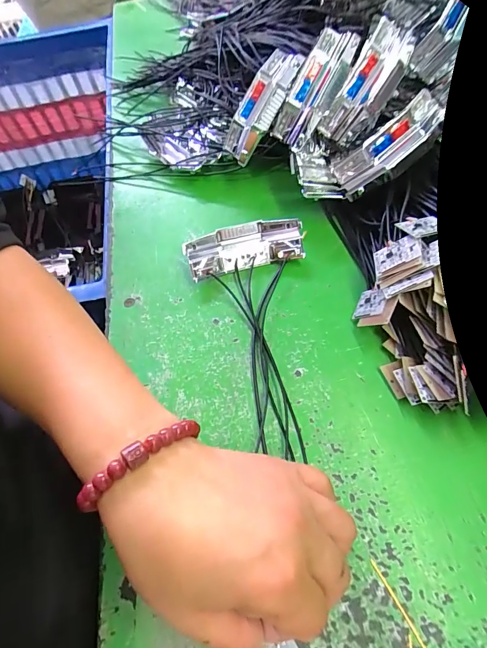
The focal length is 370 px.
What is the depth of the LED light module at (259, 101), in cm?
32.9
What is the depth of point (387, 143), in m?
0.28
